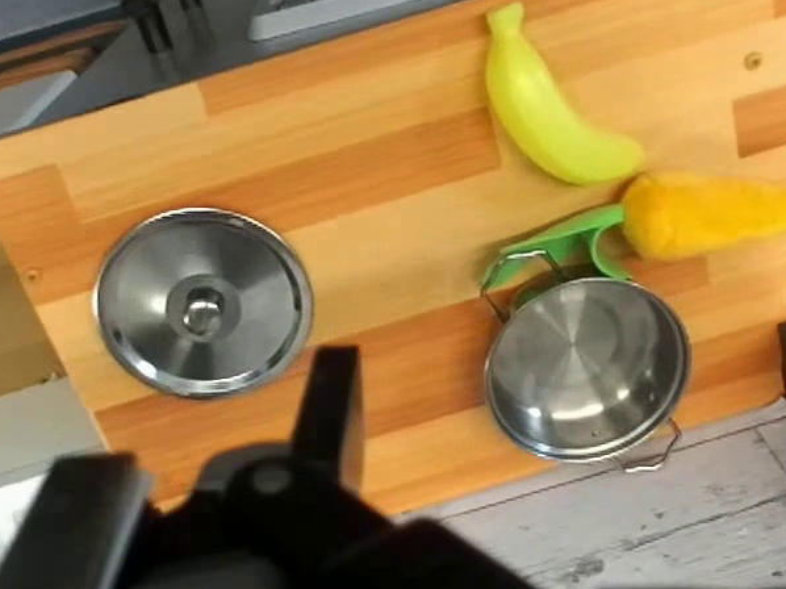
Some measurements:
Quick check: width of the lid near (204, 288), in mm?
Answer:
Around 99 mm across.
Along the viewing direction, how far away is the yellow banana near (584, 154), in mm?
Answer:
Depth: 423 mm.
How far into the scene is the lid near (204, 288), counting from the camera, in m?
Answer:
The lid near (204, 288) sits about 0.449 m away.
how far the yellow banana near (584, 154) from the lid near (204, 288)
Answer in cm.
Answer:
Straight line: 18.5 cm.
